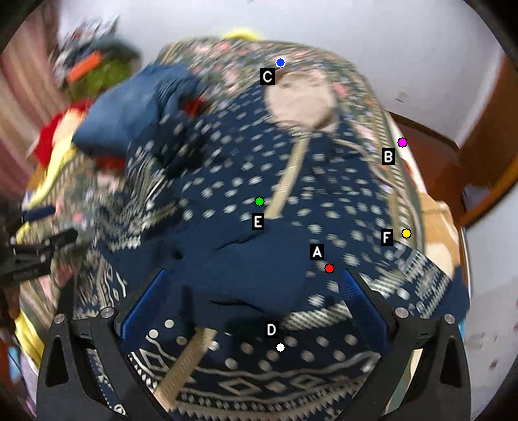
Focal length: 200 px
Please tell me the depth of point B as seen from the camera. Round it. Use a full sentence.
As far as I can tell, point B is 38 centimeters from the camera.
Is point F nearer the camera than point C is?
yes
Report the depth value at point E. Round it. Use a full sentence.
The range from the camera to point E is 23 centimeters.
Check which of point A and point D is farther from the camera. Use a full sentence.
Of the two, point A and point D, the farther is point A.
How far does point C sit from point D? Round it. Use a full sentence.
In the real scene, point D and point C are separated by 63 centimeters, point to point.
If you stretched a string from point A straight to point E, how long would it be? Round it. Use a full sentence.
The Euclidean distance from point A to point E measures 11 centimeters.
